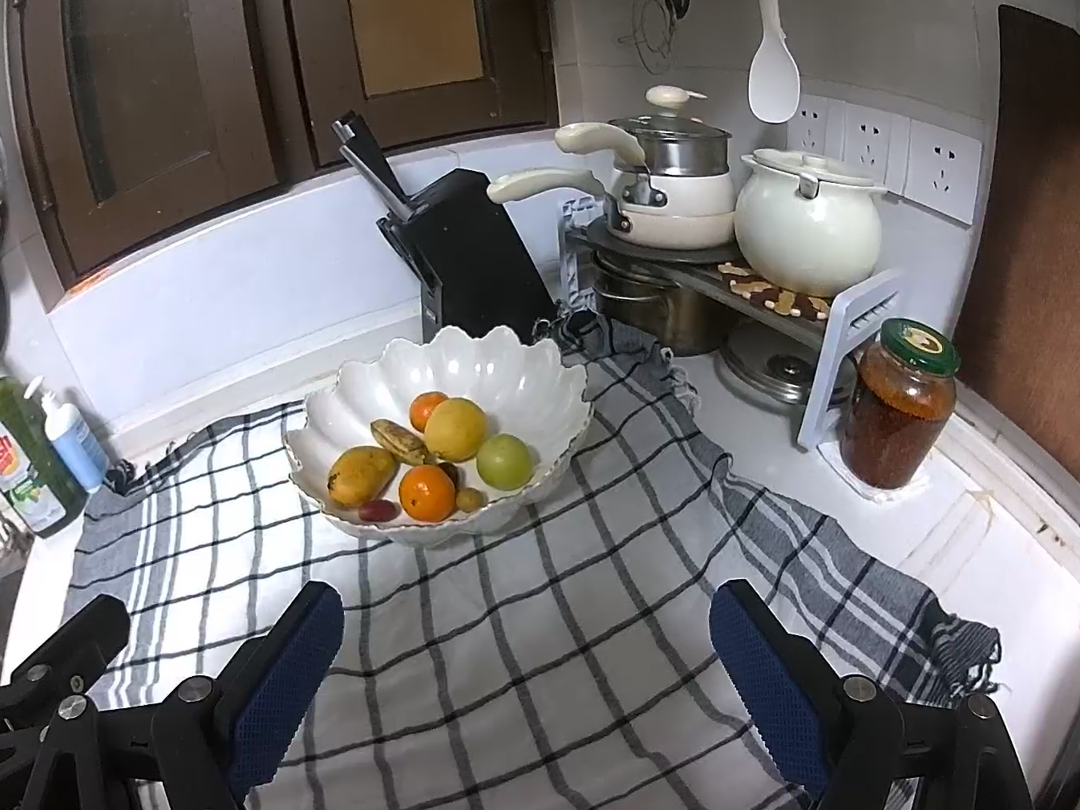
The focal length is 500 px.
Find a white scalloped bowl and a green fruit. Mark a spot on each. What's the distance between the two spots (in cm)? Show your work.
White scalloped bowl: pixel (529, 395), depth ≈ 50.7 cm
Green fruit: pixel (503, 460), depth ≈ 41.4 cm
Gap across the image ≈ 6.8 cm
Depth gap = 50.7 - 41.4 = 9.3 cm
Distance = √(gap across the image² + depth gap²) = √(6.8² + 9.3²) = 11.5 cm
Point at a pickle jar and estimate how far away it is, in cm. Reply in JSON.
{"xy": [904, 398], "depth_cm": 32.8}
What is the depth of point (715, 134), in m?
0.45
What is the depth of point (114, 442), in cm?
52.8
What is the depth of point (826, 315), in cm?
38.9
